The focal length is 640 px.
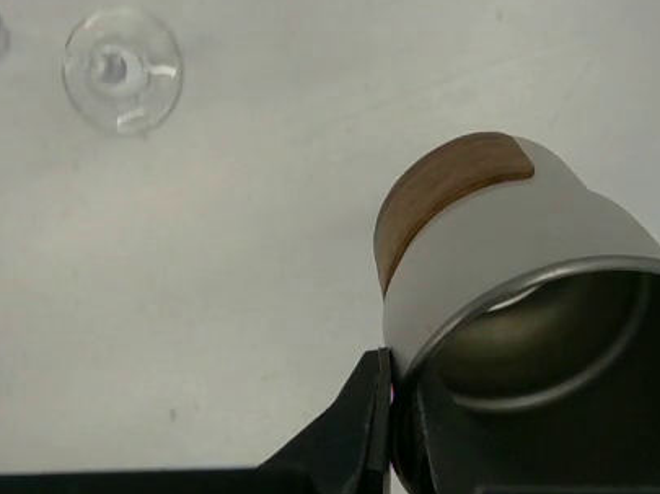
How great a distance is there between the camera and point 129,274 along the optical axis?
371 mm

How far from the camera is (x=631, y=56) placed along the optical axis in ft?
1.010

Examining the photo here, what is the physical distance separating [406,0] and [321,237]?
0.128 m

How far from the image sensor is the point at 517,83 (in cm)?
31.9

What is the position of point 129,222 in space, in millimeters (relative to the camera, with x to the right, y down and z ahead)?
(-109, -13, 367)

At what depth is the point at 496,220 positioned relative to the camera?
13.7 cm

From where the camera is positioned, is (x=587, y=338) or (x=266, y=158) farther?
(x=266, y=158)

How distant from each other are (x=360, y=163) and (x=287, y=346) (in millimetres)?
109

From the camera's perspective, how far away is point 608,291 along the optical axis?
16.9 cm

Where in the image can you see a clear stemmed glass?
[114, 70]

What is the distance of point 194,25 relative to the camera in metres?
0.345

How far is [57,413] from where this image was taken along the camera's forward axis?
1.286ft

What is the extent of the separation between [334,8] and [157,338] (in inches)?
8.02

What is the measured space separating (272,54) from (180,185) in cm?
8.5

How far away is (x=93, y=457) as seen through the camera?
0.392 metres

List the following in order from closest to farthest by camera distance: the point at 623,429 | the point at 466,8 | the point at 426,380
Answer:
the point at 426,380
the point at 623,429
the point at 466,8

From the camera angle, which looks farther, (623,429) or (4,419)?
(4,419)

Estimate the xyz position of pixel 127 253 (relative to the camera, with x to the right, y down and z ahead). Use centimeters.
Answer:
(-11.1, 0.4, 37.0)
